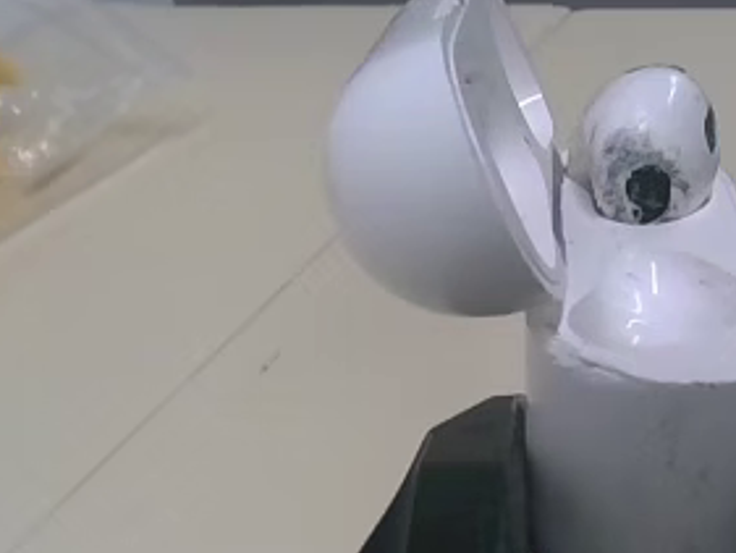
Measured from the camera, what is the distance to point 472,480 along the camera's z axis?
7.5 cm

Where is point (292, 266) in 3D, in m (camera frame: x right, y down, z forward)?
(-0.028, -0.004, 0.411)

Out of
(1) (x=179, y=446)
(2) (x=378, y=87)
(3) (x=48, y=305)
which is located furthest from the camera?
(3) (x=48, y=305)

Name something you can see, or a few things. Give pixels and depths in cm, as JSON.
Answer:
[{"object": "earbud case", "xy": [648, 431], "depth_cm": 7.0}, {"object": "lid", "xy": [425, 140], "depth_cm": 7.0}]

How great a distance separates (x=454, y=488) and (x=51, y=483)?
0.864 feet

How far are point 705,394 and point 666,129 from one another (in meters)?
0.023

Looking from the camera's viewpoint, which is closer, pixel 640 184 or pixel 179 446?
pixel 640 184

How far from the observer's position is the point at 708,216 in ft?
0.263

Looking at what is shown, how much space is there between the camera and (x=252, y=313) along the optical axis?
384mm

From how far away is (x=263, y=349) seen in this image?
358 millimetres

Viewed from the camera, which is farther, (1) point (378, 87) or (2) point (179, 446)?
(2) point (179, 446)

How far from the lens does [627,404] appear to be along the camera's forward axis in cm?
7.0

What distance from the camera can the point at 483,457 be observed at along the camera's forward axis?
0.078 m

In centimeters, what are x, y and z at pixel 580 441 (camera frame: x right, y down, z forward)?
(1.6, 1.2, 7.4)

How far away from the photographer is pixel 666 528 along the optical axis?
0.074 metres

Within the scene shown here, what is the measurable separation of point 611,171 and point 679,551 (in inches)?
1.18

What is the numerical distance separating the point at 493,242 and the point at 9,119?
510 mm

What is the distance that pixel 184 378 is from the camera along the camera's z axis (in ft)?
1.153
